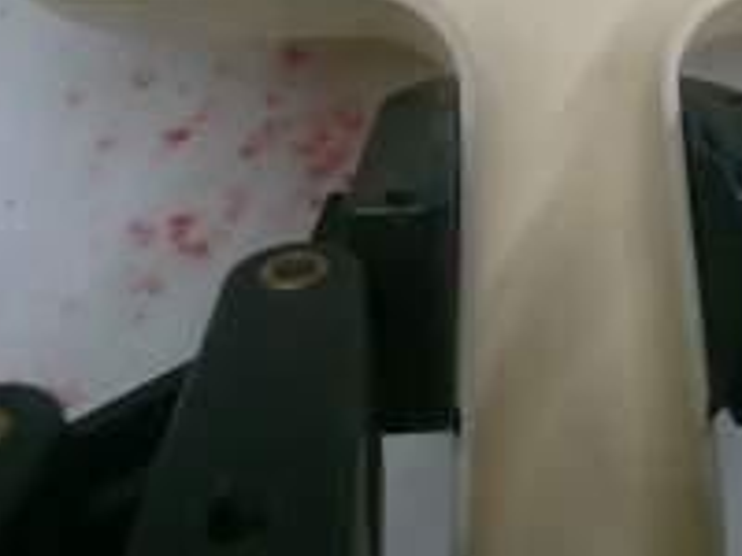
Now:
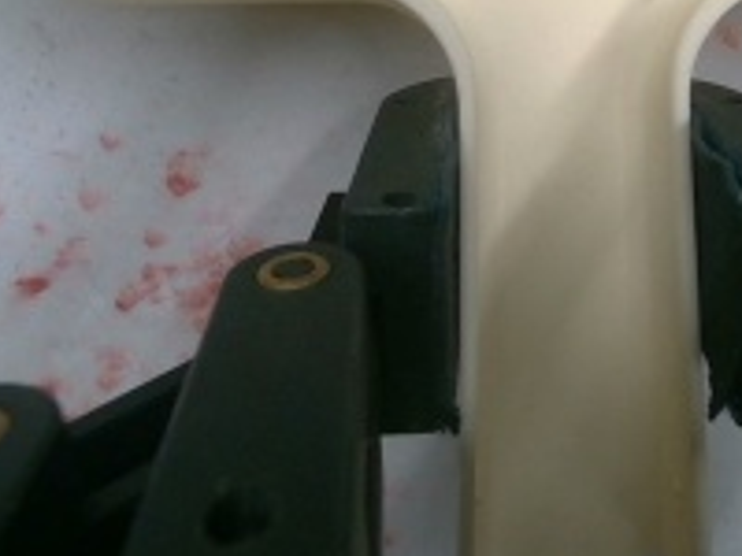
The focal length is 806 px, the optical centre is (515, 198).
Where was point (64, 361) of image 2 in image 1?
[200, 197]
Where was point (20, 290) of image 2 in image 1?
[167, 140]
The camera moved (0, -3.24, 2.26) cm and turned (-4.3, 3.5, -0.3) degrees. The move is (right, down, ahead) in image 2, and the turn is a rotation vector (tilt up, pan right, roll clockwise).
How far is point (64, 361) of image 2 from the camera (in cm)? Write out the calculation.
Match in image 1: (200, 197)
Lens distortion: small
Without the rotation = (200, 197) rotated by (4.3, -3.5, 0.3) degrees = (141, 134)
Parallax in y = 134 - 361 = -227 px
Pixels from centre = 134 - 198 = -64 px
Depth = (focal length * move down - pixels from centre * move ahead) / parallax = (806 * (-3.24) - (-64) * 2.26) / (-227) = (-2611.44 - (-144.64)) / (-227) = -2466.8 / (-227) = 10.9 cm
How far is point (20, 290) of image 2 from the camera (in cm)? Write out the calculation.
Match in image 1: (167, 140)
Lens distortion: small
Without the rotation = (167, 140) rotated by (4.3, -3.5, 0.3) degrees = (104, 74)
Parallax in y = 74 - 290 = -216 px
Pixels from centre = 74 - 198 = -124 px
Depth = (focal length * move down - pixels from centre * move ahead) / parallax = (806 * (-3.24) - (-124) * 2.26) / (-216) = (-2611.44 - (-280.24)) / (-216) = -2331.2 / (-216) = 10.8 cm
